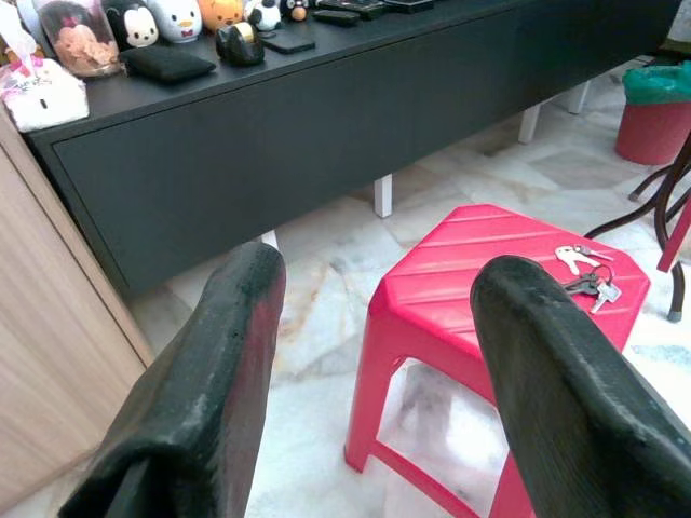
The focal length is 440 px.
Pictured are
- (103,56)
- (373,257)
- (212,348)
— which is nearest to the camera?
(212,348)

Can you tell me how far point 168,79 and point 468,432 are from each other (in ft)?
2.804

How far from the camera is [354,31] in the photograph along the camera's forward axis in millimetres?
955

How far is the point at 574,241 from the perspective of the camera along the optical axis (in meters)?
0.585

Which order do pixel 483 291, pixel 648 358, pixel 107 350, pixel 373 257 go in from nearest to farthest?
pixel 483 291 < pixel 107 350 < pixel 648 358 < pixel 373 257

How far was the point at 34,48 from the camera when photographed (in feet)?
2.154

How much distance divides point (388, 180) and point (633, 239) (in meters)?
0.723

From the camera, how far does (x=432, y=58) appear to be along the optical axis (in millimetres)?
1024

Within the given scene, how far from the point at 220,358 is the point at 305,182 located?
3.077 ft

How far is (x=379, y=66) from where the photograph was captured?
941 mm

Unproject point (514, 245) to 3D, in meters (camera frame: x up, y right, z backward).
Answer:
(0.016, 0.219, -0.581)

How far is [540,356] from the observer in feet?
0.228

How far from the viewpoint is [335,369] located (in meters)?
0.955

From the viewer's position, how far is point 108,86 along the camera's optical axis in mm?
764

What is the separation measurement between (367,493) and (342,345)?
32.3 cm

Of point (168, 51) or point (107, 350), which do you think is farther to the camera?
point (168, 51)

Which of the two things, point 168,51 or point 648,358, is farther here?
point 648,358

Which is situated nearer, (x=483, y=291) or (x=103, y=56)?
(x=483, y=291)

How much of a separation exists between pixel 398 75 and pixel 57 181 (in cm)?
71.3

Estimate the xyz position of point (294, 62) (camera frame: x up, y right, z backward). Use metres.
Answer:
(0.375, -0.109, -0.827)

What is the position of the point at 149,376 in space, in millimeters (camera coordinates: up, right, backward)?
(-17, -29, -62)

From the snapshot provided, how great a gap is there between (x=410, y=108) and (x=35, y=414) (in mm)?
964

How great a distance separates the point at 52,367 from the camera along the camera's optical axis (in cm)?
62.7
